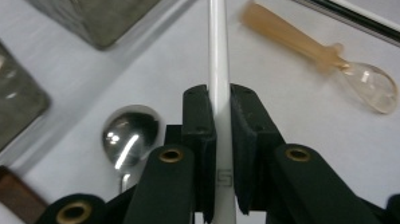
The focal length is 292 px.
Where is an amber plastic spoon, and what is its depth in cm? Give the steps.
Position in the image: (317, 51)
Edge pixels: (247, 4), (397, 101)
Size in pixels = √((397 - 247)² + (101 - 4)²) = 179 px
Actual size ≈ 12.7 cm
Depth = focal length · actual size / size in pixels = 292 · 12.7 / 179 = 20.7 cm
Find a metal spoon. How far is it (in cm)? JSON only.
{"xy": [130, 134], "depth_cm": 18.9}
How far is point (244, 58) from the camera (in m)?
0.223
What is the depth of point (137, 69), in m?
0.222
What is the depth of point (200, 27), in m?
0.241
